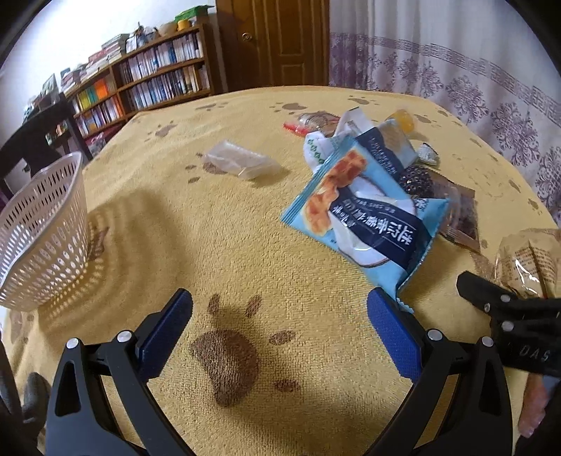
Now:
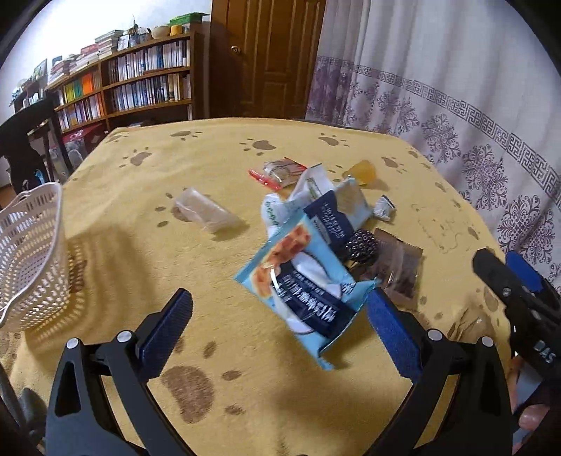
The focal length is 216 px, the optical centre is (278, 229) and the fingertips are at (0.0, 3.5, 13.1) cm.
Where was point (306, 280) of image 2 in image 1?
[370, 203]
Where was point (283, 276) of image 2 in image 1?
[343, 199]
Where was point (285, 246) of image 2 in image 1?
[340, 170]
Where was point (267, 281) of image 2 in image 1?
[323, 210]
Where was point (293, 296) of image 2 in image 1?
[358, 221]
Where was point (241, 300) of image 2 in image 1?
[289, 244]
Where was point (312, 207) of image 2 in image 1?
[360, 139]
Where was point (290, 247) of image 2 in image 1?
[346, 170]
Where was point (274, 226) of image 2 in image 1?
[319, 165]
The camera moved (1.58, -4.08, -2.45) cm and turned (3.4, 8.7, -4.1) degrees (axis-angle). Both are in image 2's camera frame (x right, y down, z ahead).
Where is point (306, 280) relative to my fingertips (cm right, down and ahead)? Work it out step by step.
Match in image 1: (370, 203)
Lens distortion: small
Without the rotation = (370, 203) rotated by (-3.4, -8.7, 4.1) degrees = (334, 222)
Disparity in y = 222 - 280 = -58 px
Pixels from centre = 222 - 229 = -7 px
Depth = (focal length · move down - pixels from centre · move ahead) / disparity = (216 · (-4.08) - (-7) · (-2.45)) / (-58) = (-881.28 - 17.15) / (-58) = -898.43 / (-58) = 15.5 cm
Right of the camera ≈ 2.1 cm
Down from the camera ≈ 3.8 cm
Offset = (right, down, depth) - fingertips = (2.1, 3.8, 15.5) - (0.0, 3.5, 13.1) = (2.1, 0.3, 2.4) cm
Between the fingers? no
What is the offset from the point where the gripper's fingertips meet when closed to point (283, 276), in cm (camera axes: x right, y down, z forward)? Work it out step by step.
Match in image 1: (343, 199)
Lens distortion: small
Without the rotation = (343, 199) rotated by (-3.4, -8.7, 4.1) degrees = (310, 216)
Disparity in y = 216 - 276 = -60 px
Pixels from centre = 216 - 229 = -13 px
Depth = (focal length · move down - pixels from centre · move ahead) / disparity = (216 · (-4.08) - (-13) · (-2.45)) / (-60) = (-881.28 - 31.85) / (-60) = -913.13 / (-60) = 15.2 cm
Right of the camera = (x - centre x) · depth / focal length = (283 - 278) · 15.2 / 216 = 0.4 cm
Down from the camera = (y - centre y) · depth / focal length = (276 - 229) · 15.2 / 216 = 3.3 cm
Offset = (right, down, depth) - fingertips = (0.4, 3.3, 15.2) - (0.0, 3.5, 13.1) = (0.4, -0.2, 2.1) cm
Between the fingers? no
